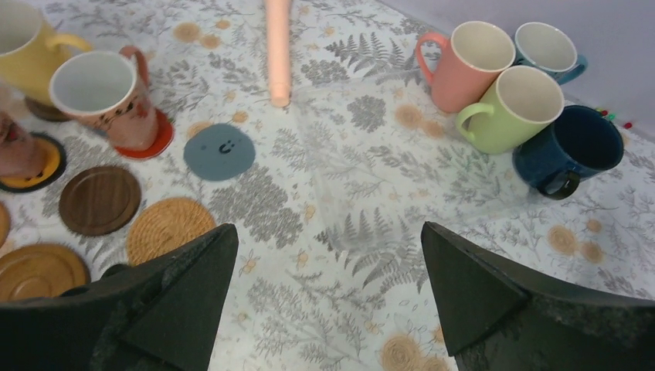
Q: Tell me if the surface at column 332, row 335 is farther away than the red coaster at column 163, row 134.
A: Nope
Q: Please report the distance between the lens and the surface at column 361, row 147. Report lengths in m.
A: 0.460 metres
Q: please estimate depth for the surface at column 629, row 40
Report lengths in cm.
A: 44.3 centimetres
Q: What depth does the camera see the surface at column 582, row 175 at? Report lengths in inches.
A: 15.4 inches
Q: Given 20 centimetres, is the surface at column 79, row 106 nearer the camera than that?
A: Nope
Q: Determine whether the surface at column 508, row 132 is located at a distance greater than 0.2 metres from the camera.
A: Yep
